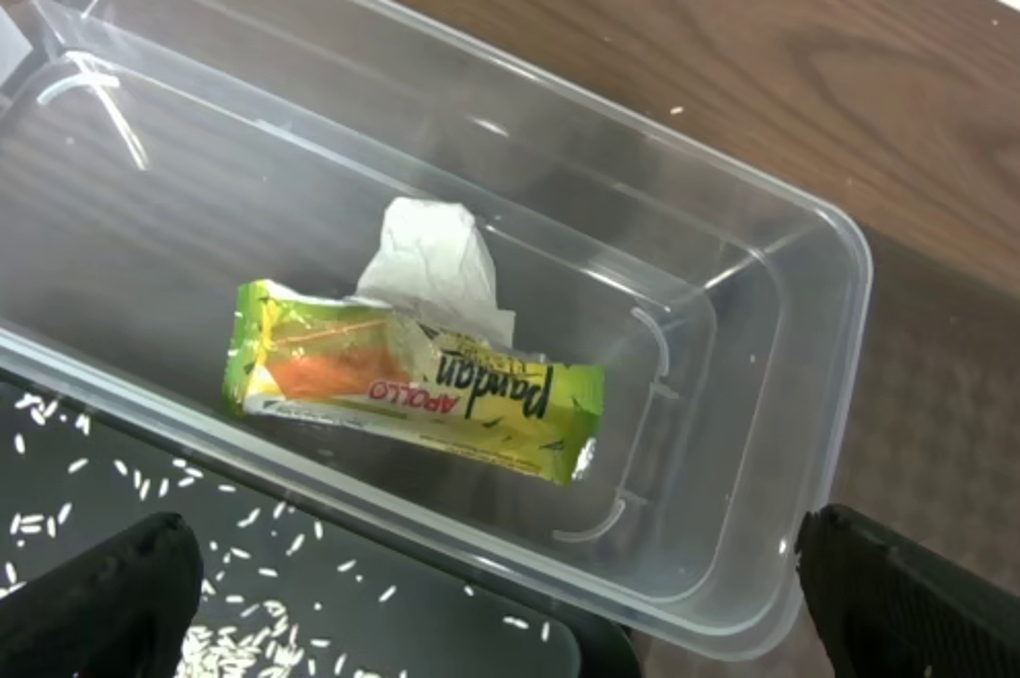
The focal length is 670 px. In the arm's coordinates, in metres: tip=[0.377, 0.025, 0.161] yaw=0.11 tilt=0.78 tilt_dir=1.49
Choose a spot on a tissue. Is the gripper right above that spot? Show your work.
Tissue: at (428, 276)
Where the gripper would land: (435, 534)
Offset right in the picture ≈ 0.001 m
Offset up in the picture ≈ 0.090 m
Picture right, in the arm's axes = (cos(yaw), sin(yaw)) = (cos(0.11), sin(0.11)) = (0.994, 0.110)
Picture up, in the arm's axes = (-sin(yaw), cos(yaw)) = (-0.110, 0.994)
Move = offset right × picture right + offset up × picture up = 0.001 × (0.994, 0.110) + 0.090 × (-0.110, 0.994) = (-0.009, 0.090) m
Goal = tip + move = (0.377, 0.025) + (-0.009, 0.090) = (0.368, 0.115) m
Length of the move = √((-0.009)² + 0.090²) = 0.090 m
Lined up (within 0.02 m)? 0.090 ≥ 0.02, so no
